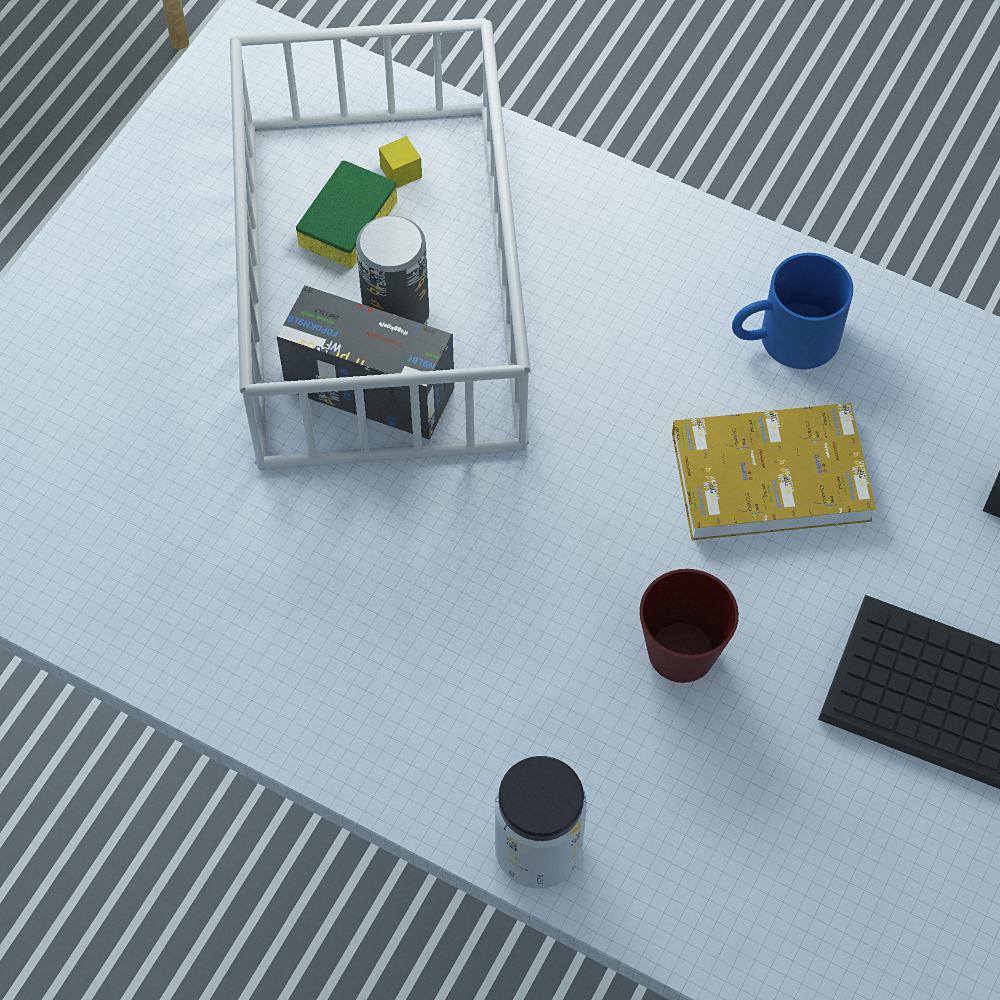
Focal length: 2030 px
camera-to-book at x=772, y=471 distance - 1.91 m.
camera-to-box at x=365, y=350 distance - 1.89 m.
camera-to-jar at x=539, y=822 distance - 1.63 m.
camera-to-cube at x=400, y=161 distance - 2.08 m.
